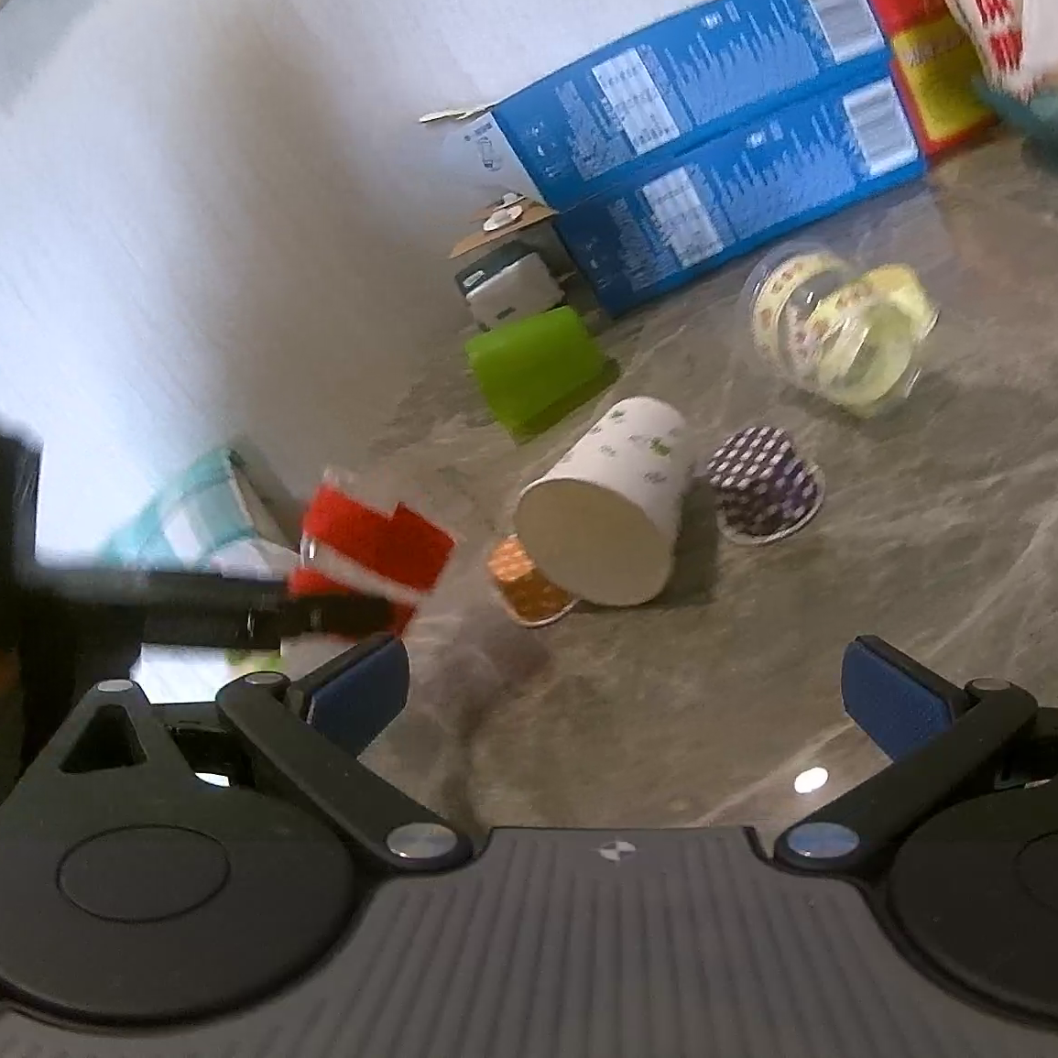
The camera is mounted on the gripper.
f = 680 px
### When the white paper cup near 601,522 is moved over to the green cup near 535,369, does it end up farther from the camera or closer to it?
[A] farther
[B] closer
A

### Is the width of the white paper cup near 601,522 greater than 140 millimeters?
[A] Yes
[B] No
B

